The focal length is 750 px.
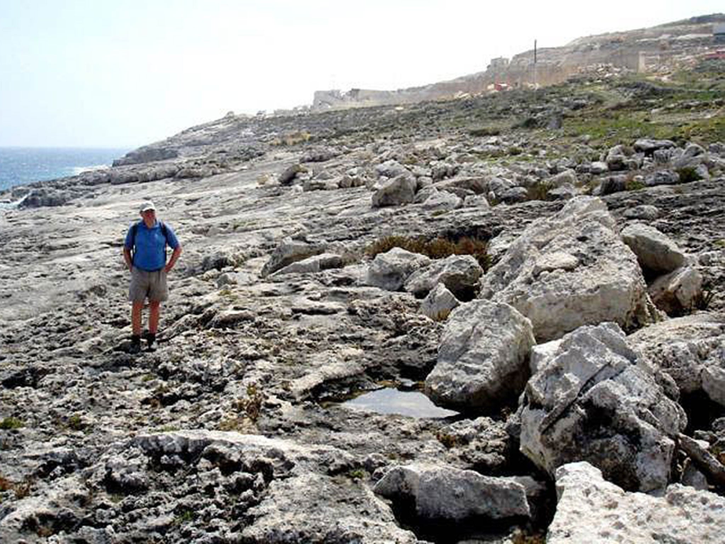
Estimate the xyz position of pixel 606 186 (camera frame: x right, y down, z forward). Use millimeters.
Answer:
(5451, -1914, 16703)

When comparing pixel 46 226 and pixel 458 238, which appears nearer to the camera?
pixel 458 238

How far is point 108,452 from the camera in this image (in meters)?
6.50

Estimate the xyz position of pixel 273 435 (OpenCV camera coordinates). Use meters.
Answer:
(-0.83, 1.52, 6.95)

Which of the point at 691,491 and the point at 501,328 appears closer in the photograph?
the point at 691,491

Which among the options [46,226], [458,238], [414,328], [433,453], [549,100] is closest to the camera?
[433,453]

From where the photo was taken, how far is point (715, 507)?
431cm

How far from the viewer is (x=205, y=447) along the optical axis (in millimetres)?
6301

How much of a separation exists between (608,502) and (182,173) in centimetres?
3843

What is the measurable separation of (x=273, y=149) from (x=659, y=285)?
42.7 meters

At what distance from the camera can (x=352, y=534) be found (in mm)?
5016

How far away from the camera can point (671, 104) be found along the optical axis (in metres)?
39.0

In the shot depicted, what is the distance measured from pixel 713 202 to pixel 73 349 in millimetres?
11161

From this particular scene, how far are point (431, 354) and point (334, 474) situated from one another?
309 cm

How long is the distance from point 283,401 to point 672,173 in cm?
1251

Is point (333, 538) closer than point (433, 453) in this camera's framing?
Yes

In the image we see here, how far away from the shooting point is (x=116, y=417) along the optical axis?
7.86 m

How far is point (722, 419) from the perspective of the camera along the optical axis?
611cm

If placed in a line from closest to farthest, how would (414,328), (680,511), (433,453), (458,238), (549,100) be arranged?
(680,511) → (433,453) → (414,328) → (458,238) → (549,100)

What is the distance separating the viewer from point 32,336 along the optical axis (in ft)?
38.5

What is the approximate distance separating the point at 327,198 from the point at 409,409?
15.0 metres

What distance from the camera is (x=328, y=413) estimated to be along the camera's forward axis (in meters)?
7.50

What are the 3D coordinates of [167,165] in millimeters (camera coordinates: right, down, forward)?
(-12887, -7058, 49531)
